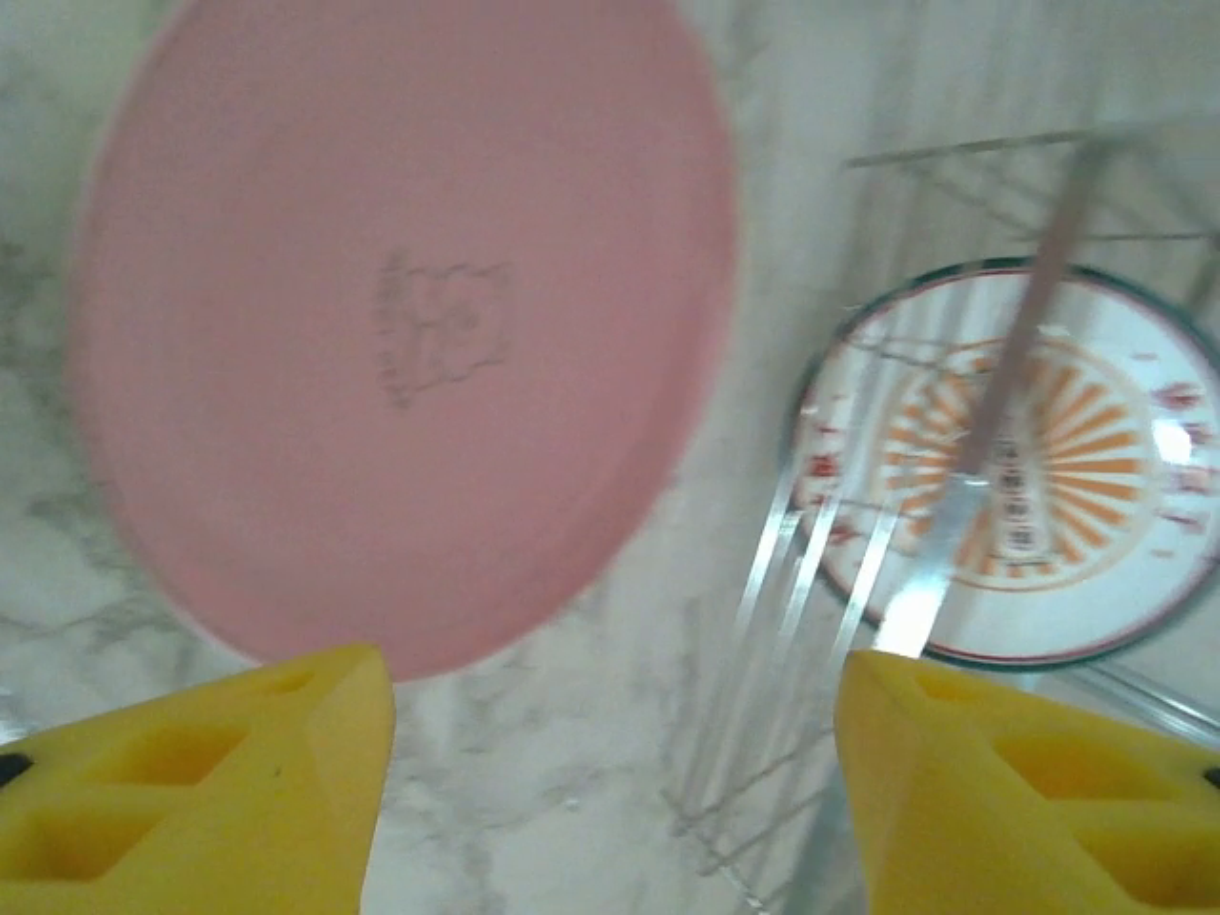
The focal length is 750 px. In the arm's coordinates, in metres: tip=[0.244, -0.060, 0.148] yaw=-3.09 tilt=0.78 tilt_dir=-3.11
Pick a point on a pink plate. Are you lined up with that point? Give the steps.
Pink plate: at (405, 248)
Spot straight below the gripper: (219, 371)
Offset right in the picture ≈ 0.054 m
Offset up in the picture ≈ 0.020 m
Picture right, in the arm's axes = (cos(yaw), sin(yaw)) = (cos(-3.09), sin(-3.09)) = (-0.999, -0.052)
Picture up, in the arm's axes = (-sin(yaw), cos(yaw)) = (0.052, -0.999)
Move = offset right × picture right + offset up × picture up = 0.054 × (-0.999, -0.052) + 0.020 × (0.052, -0.999) = (-0.053, -0.023) m
New position = tip + move = (0.244, -0.060) + (-0.053, -0.023) = (0.191, -0.083) m
Length of the move = √((-0.053)² + (-0.023)²) = 0.058 m
Lined up (within 0.02 m)? 0.058 ≥ 0.02, so no
